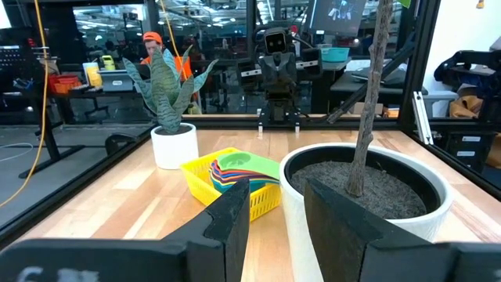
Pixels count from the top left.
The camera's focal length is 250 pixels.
The approach depth from the fingertips to the basket at (264, 198) is about 220 millimetres.
Going by the hand-eye camera, the hand must shift toward the basket at (264, 198) down.
